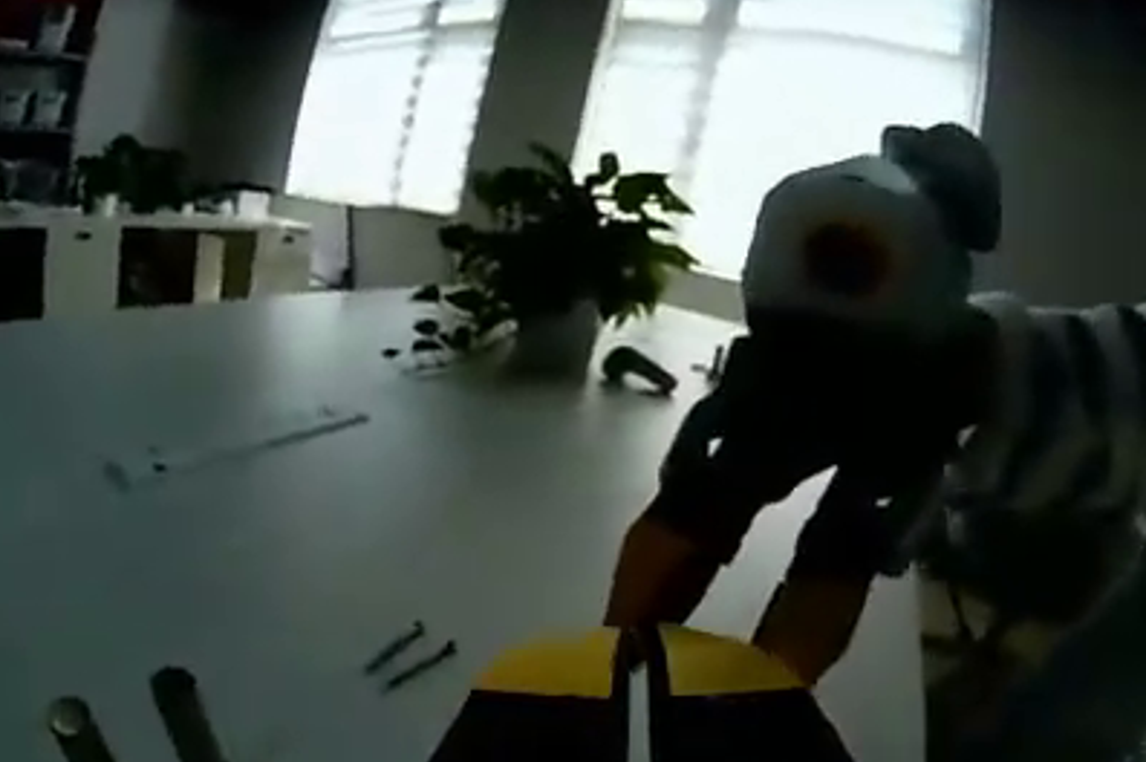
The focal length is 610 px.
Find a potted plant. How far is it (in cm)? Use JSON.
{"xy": [564, 255], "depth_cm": 92.8}
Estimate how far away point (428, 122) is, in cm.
325.2
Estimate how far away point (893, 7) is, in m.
2.155
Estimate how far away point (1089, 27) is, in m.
1.772
